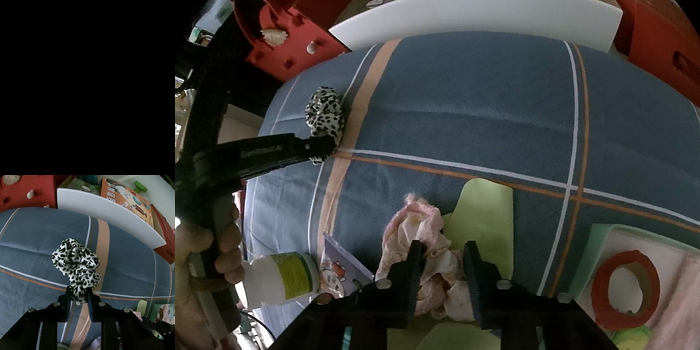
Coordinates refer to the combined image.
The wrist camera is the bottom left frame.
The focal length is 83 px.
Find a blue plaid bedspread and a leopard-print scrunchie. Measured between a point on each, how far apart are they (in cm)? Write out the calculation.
Blue plaid bedspread: pixel (24, 239), depth ≈ 12.6 cm
Leopard-print scrunchie: pixel (76, 268), depth ≈ 11.0 cm
Offset in the image plane ≈ 11.3 cm
Depth offset = 12.6 - 11.0 = 1.6 cm
Total distance = sqrt(offset in the image plane^2 + depth offset^2) = sqrt(11.3^2 + 1.6^2) = 11.4 cm
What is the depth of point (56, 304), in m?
0.074
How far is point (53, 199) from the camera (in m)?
0.153
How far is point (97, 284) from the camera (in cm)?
10.8
